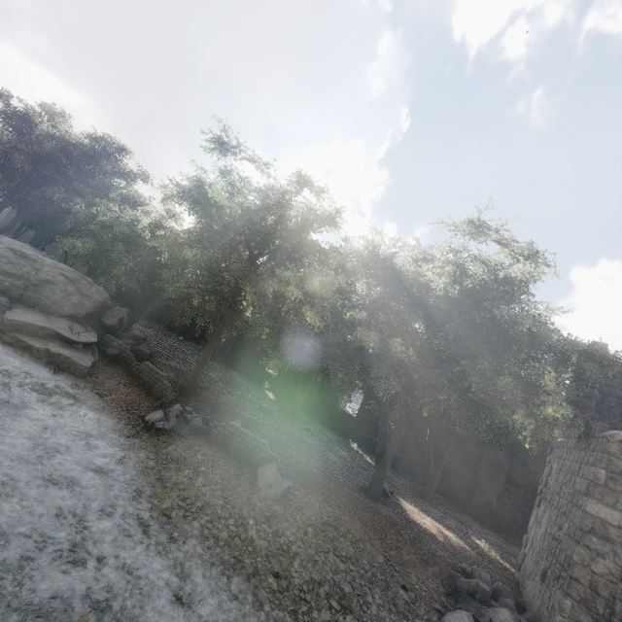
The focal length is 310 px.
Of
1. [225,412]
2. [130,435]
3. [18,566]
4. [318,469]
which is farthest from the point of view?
[225,412]

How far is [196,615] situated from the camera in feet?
20.1

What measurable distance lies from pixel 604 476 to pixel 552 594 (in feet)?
11.5

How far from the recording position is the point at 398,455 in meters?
22.6

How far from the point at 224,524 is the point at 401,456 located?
57.2 feet

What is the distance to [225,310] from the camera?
15312 mm

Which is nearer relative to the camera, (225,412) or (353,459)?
(225,412)

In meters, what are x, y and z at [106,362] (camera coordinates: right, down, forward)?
(-9.78, 2.49, 14.88)

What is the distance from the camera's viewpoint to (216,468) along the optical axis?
10.6 m

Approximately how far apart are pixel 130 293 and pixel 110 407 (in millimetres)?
28551

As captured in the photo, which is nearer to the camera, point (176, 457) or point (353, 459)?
point (176, 457)

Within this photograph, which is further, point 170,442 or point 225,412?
point 225,412

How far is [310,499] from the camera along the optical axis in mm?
10922

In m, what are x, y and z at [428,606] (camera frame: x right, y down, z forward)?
(3.22, 8.13, 8.55)

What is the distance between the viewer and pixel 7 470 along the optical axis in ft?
25.0

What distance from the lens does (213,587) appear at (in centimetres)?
676

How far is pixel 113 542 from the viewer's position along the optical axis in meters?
6.86

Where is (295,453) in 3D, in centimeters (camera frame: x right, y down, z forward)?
(-66, 628, 1371)

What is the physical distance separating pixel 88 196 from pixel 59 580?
2600 cm

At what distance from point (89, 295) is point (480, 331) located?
1948cm

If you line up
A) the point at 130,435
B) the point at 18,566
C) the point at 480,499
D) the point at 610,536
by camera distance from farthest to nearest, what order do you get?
the point at 480,499, the point at 130,435, the point at 610,536, the point at 18,566

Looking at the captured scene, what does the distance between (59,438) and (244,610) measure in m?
7.17

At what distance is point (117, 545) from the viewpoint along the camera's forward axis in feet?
22.4
